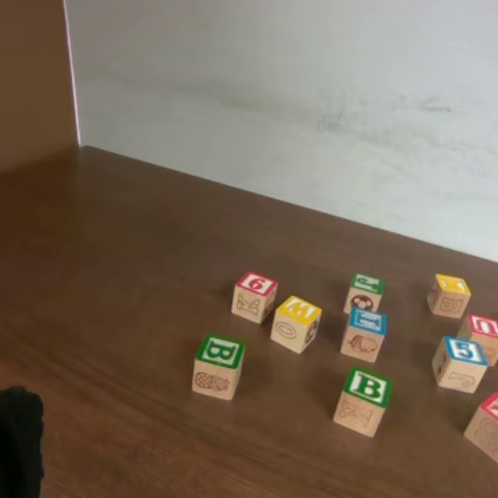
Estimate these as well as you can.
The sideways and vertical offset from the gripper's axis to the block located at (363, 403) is 6.6 cm right and 15.1 cm down.
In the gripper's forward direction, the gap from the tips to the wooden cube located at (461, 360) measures 20.5 cm.
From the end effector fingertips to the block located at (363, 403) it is 22.5 cm.
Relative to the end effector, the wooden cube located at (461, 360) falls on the right.
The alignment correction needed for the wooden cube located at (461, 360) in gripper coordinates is 15.4 cm right and 15.9 cm down.
